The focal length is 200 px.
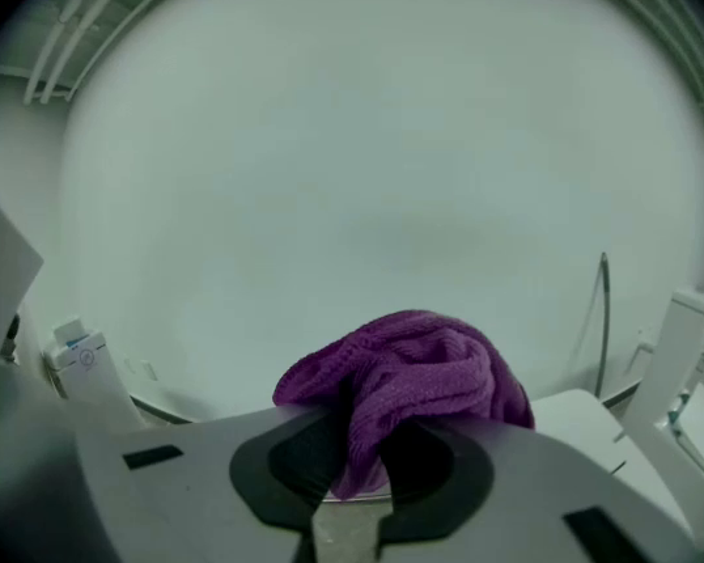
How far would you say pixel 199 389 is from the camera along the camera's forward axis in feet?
2.053

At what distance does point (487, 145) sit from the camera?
0.366 meters

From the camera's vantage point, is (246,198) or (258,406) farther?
(258,406)

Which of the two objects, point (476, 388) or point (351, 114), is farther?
point (351, 114)

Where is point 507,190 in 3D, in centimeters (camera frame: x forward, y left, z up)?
(38.1, -36.9, 22.7)

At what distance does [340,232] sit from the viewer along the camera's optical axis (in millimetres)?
456

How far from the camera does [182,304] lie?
0.554 m

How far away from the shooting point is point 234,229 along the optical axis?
48.6 cm

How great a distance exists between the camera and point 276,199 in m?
0.459

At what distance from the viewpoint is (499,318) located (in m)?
0.445

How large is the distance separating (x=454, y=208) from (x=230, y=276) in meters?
0.603

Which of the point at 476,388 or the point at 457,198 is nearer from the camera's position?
the point at 476,388

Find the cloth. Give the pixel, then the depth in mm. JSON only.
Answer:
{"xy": [399, 375], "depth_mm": 79}

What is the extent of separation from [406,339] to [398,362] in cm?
1.1

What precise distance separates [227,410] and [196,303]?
452mm

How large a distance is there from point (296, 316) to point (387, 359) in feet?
1.509

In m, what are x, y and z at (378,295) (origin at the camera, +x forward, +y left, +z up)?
(0.476, -0.065, -0.033)

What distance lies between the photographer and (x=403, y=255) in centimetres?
45.0
